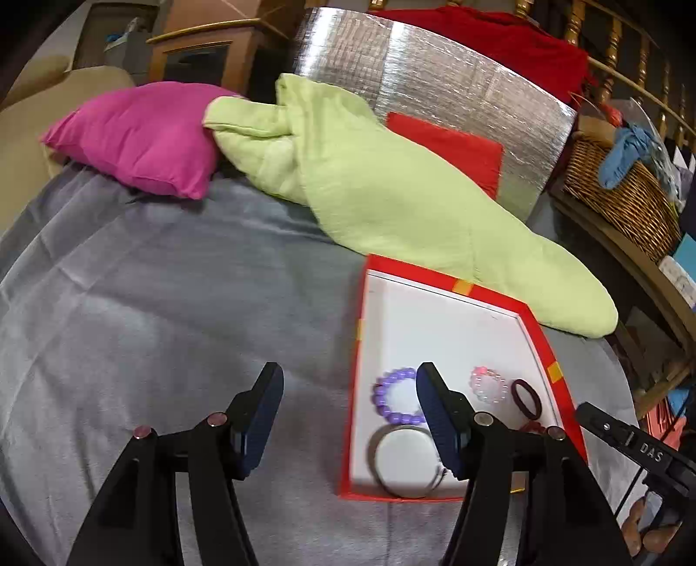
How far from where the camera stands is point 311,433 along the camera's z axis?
0.599 ft

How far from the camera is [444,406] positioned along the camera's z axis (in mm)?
81

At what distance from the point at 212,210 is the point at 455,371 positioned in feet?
1.406

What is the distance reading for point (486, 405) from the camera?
22.7cm

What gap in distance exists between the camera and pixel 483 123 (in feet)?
2.257

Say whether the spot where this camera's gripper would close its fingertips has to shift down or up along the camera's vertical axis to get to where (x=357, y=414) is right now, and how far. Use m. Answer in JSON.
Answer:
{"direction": "down", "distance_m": 0.058}

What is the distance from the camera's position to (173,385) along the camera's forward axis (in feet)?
0.568

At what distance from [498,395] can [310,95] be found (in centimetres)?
47.9

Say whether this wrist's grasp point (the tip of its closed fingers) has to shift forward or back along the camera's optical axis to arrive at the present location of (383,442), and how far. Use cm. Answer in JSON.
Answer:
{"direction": "forward", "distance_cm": 5.5}

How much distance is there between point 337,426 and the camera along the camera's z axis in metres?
0.193

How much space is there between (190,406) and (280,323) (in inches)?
4.66

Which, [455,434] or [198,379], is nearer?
[455,434]

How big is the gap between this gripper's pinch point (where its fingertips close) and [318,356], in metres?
0.112

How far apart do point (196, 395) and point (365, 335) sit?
0.167m

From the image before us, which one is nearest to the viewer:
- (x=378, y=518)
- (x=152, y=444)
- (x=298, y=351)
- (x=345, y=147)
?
(x=152, y=444)

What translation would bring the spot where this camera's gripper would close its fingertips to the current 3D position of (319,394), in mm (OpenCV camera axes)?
(-23, 45, 80)

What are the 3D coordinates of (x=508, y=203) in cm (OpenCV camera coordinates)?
(60.4, -35.6, 82.3)

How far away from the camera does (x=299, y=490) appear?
0.480 ft

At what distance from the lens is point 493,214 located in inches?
13.88

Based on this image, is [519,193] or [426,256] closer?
[426,256]

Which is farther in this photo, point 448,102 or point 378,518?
point 448,102

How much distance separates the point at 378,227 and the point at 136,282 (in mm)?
320

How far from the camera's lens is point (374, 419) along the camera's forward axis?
0.199 metres

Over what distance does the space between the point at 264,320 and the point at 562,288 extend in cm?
46.7

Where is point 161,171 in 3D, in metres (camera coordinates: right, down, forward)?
(-0.283, -0.194, 0.298)

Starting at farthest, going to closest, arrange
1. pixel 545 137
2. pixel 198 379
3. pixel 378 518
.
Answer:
pixel 545 137, pixel 198 379, pixel 378 518

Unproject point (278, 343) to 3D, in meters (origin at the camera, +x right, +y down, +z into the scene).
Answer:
(-0.063, 0.041, 0.236)
